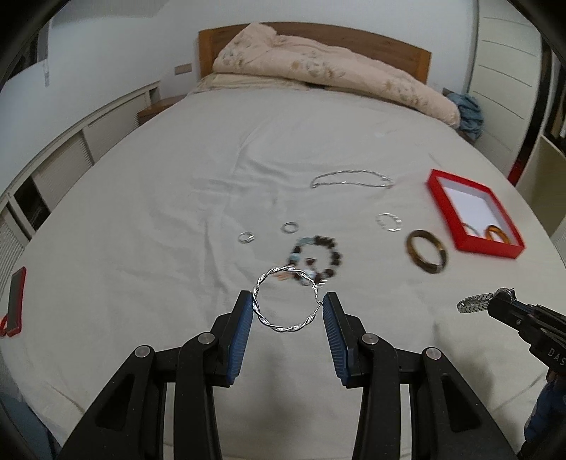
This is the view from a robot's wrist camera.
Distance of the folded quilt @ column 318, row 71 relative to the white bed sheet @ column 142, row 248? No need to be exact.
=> 1256 mm
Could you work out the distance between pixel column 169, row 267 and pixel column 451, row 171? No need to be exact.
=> 697 mm
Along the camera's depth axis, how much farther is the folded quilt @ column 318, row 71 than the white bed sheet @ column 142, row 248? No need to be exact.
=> 692 mm
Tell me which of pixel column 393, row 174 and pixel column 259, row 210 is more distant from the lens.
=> pixel column 393, row 174
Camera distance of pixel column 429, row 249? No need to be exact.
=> 276 mm
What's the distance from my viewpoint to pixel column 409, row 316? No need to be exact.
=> 209 mm
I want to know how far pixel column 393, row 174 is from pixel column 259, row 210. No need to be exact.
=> 300 mm
